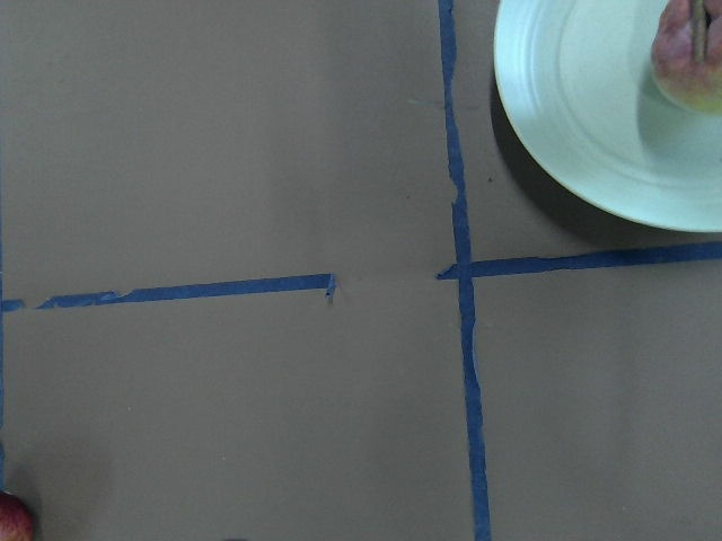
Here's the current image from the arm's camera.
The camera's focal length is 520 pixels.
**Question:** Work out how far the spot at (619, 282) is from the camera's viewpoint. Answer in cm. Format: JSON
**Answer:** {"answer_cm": 31.7}

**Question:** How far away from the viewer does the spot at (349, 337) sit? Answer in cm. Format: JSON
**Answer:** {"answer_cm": 36.3}

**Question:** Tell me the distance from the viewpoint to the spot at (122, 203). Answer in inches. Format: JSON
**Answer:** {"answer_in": 16.6}

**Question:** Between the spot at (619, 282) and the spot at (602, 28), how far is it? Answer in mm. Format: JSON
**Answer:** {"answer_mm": 157}

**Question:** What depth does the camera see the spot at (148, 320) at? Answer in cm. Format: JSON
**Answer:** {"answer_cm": 41.0}

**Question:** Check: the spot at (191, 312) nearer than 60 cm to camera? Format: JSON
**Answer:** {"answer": true}

